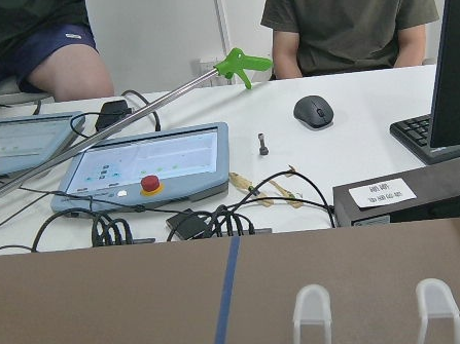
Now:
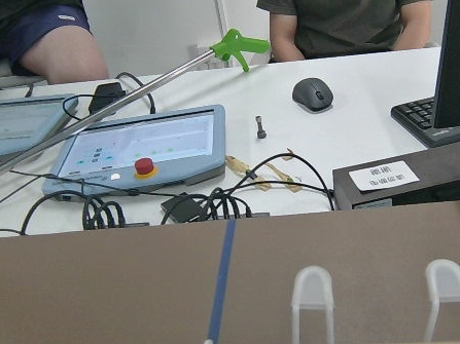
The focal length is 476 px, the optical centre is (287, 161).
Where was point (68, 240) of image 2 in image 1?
[78, 257]
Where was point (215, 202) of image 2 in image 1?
[219, 219]
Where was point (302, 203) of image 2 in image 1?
[303, 219]
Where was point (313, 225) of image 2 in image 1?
[313, 241]
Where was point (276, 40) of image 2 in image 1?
[278, 57]
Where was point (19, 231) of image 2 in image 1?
[30, 248]
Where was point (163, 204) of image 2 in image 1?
[168, 221]
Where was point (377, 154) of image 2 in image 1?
[376, 171]
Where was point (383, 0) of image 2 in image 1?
[382, 18]
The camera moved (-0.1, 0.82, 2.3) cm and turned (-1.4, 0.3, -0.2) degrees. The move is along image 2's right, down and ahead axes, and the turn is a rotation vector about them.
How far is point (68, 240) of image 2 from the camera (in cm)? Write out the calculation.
Match in image 1: (78, 257)
Lens distortion: small
With the camera's turn undone = (78, 257) rotated by (1.4, -0.3, 0.2) degrees = (76, 244)
Shift in x = 76 - 68 = 8 px, too small to triangulate
Depth by eye ~ 53.7 cm
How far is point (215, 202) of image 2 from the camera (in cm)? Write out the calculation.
Match in image 1: (219, 219)
Lens distortion: small
With the camera's turn undone = (219, 219) rotated by (1.4, -0.3, 0.2) degrees = (216, 207)
Shift in y = 207 - 202 = 5 px, too small to triangulate
Depth by eye ~ 72.2 cm
